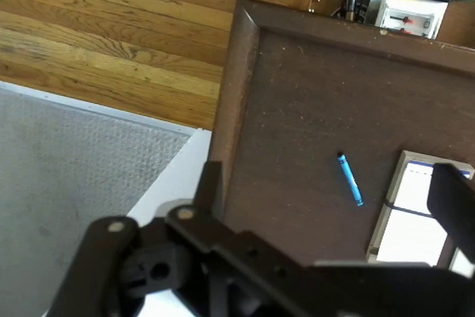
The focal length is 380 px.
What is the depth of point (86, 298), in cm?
8.2
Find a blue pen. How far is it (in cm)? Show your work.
Pixel: (341, 156)
Edges: (339, 152), (361, 205)
Size in pixels = sqrt((361 - 339)^2 + (205 - 152)^2) = 57 px
Real size: about 7.6 cm
Distance from the camera = focal length * real size / size in pixels = 380 * 7.6 / 57 = 50.7 cm
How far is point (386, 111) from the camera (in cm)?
45.3
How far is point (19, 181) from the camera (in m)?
1.421
